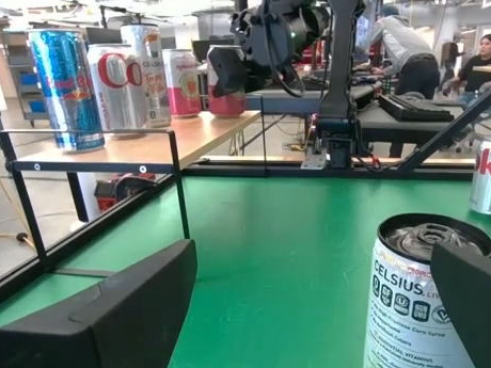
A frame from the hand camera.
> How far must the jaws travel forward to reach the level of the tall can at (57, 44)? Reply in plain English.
Around 11.8 inches forward.
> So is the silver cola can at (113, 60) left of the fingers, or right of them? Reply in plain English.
Left.
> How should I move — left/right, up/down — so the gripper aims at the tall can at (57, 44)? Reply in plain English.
10.0 inches to the left and 3.3 inches up.
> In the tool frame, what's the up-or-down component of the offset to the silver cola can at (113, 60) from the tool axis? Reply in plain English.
Around 2.7 inches up, I think.
